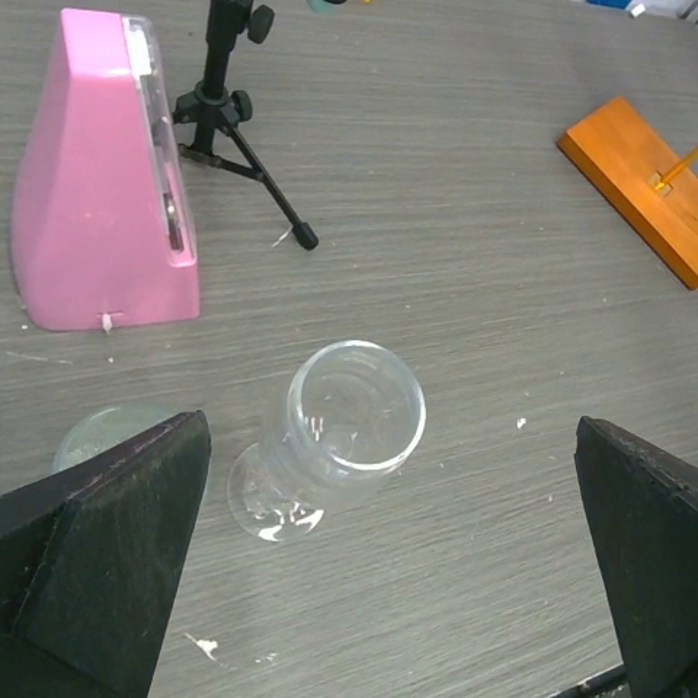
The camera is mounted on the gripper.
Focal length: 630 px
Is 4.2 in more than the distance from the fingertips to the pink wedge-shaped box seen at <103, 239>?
Nope
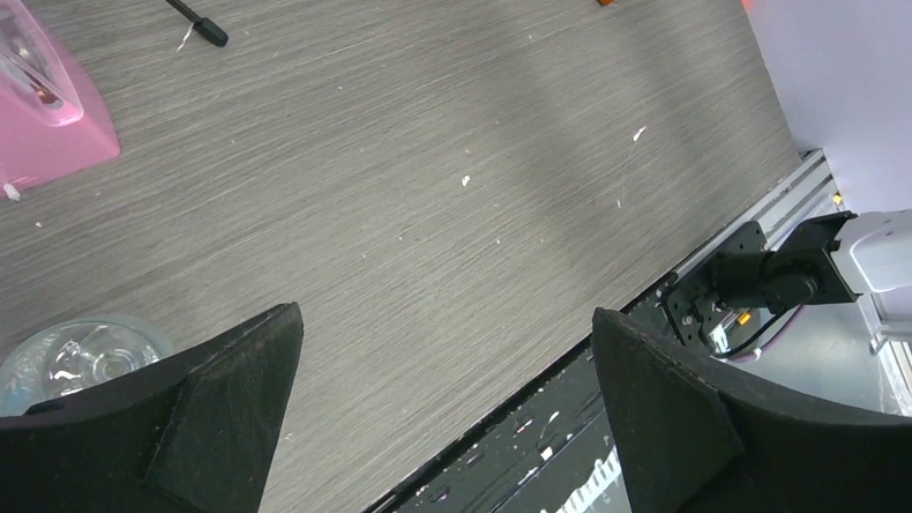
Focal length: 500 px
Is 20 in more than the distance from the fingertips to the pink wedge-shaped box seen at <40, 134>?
Yep
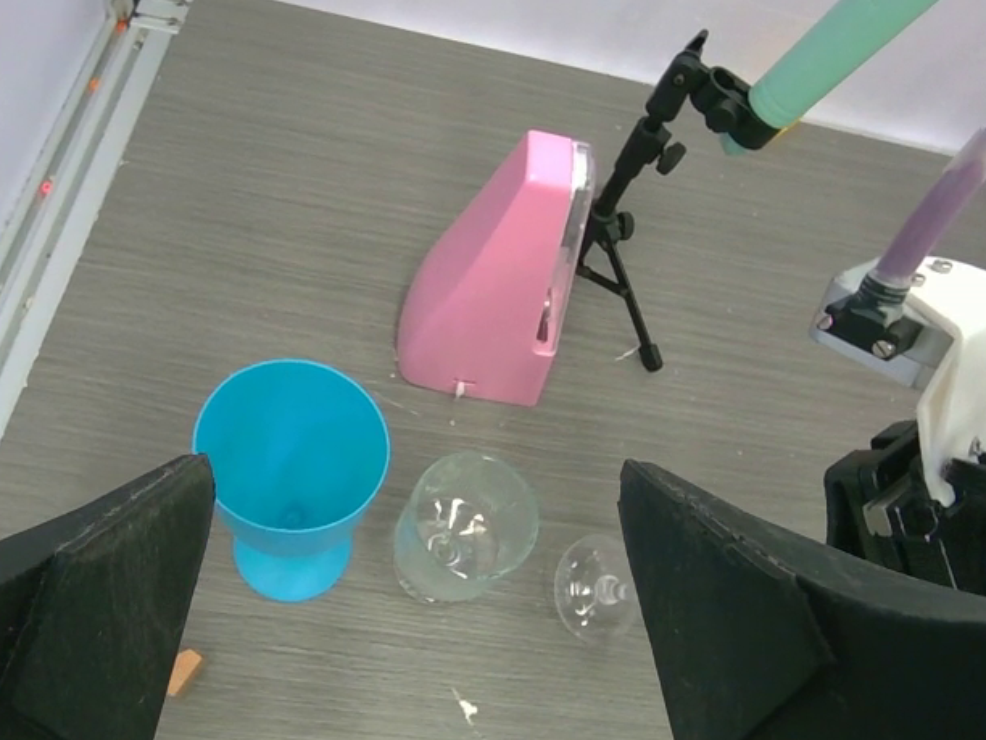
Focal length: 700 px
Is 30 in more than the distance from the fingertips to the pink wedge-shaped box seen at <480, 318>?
Yep
